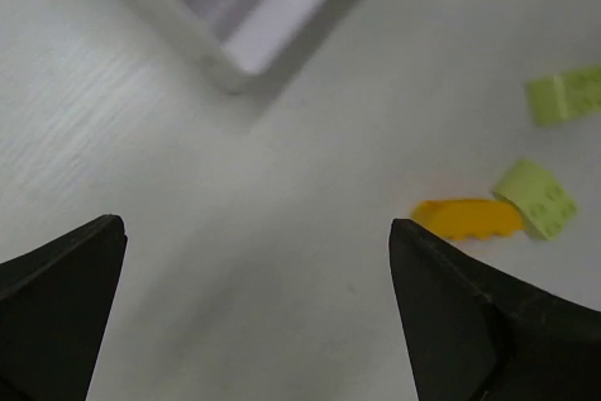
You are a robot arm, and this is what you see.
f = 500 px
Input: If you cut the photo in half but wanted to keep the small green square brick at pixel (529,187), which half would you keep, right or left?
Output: Right.
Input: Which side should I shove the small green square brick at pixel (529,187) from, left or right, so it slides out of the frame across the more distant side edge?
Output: Right.
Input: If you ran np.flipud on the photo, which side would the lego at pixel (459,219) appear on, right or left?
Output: Right.
